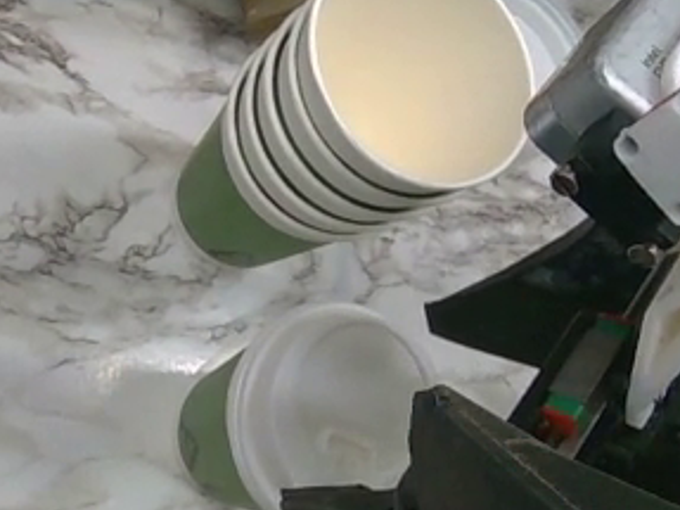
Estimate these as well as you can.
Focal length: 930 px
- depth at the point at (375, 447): 13 inches
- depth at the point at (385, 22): 13 inches
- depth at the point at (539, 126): 7 inches
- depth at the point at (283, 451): 13 inches
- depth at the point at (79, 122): 17 inches
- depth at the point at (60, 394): 16 inches
